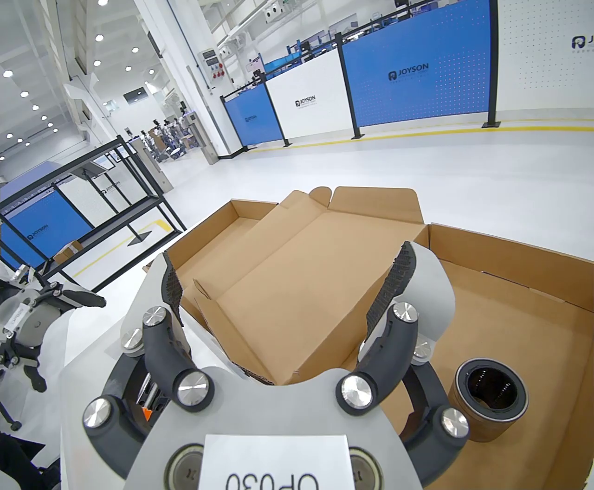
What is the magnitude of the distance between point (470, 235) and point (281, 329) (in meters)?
0.28

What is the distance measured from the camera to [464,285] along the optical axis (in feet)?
0.99

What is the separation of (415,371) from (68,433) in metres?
0.43

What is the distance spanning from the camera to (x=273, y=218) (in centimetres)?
52.4

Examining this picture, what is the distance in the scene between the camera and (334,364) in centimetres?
27.5

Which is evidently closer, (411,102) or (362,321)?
(362,321)

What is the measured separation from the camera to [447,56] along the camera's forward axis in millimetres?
1798

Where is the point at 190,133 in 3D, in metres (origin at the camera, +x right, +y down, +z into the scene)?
(-2.112, -2.392, 5.069)

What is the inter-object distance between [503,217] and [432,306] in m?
1.52

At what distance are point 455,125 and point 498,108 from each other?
0.36m

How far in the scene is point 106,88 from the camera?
506.9 cm

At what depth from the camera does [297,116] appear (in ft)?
10.80

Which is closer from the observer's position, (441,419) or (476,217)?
(441,419)

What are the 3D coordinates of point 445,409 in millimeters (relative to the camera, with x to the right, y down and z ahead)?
(50, 52, 63)

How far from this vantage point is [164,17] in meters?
3.42

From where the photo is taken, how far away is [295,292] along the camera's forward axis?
0.34 meters

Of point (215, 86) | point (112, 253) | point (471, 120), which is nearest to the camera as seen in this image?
point (471, 120)
